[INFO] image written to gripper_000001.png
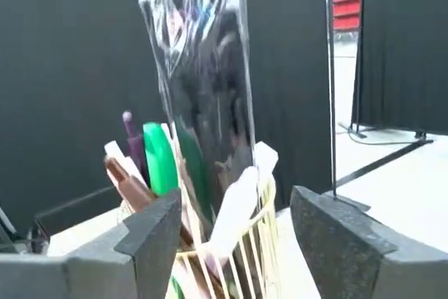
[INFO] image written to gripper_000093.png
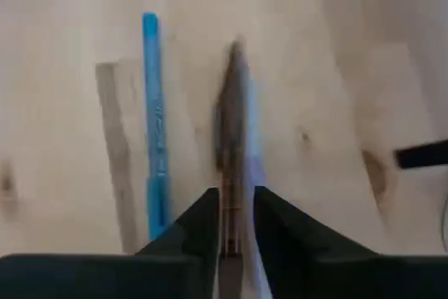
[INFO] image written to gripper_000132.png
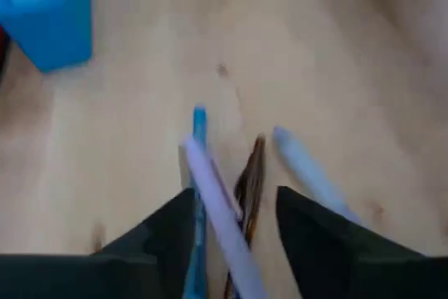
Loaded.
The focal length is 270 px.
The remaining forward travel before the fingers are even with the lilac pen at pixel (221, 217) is 2.0 centimetres.
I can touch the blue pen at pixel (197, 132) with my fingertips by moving 1.9 centimetres left, 0.6 centimetres up and 7.1 centimetres forward.
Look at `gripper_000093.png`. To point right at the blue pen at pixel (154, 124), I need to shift 3.9 centimetres left and 2.0 centimetres up.
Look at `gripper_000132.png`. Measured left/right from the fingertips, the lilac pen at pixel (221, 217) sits 0.5 centimetres left.
